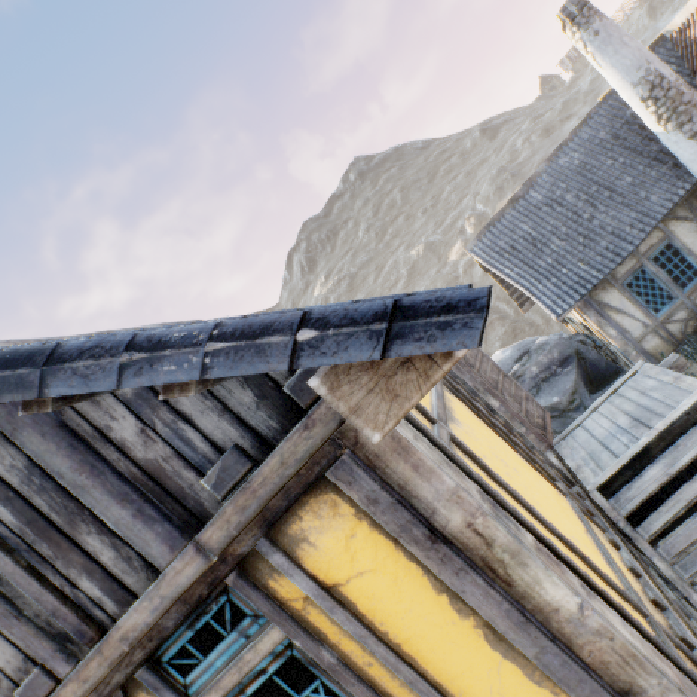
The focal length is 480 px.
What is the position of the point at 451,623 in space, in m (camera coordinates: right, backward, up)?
(0.50, -2.21, -1.34)

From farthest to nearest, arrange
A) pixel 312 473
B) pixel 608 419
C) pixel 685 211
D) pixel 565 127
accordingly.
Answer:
pixel 565 127, pixel 685 211, pixel 608 419, pixel 312 473

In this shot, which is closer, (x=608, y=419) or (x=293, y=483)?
(x=293, y=483)

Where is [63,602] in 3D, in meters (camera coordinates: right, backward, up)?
(-1.32, -2.22, -1.19)

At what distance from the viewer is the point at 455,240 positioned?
6734 cm

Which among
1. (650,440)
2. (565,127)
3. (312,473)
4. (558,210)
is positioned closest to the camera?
(312,473)

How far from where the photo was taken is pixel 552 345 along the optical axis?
14.5 metres

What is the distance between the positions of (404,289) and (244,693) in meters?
68.1

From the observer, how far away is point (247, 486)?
197 cm

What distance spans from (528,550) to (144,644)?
6.64 feet

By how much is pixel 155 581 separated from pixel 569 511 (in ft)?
11.1

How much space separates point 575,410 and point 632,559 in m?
10.6

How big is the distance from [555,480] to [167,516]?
13.5ft

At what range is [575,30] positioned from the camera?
1093 centimetres

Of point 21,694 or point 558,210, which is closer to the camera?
point 21,694

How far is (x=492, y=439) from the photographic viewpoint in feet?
13.4

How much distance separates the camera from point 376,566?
2.24m

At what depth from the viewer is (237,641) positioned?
95.3 inches

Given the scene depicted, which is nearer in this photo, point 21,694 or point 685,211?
point 21,694

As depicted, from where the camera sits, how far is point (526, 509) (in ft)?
9.10

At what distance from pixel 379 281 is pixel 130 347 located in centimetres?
7966

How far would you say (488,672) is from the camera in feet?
7.25

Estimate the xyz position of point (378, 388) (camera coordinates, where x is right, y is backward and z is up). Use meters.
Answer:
(0.08, -1.22, -0.11)
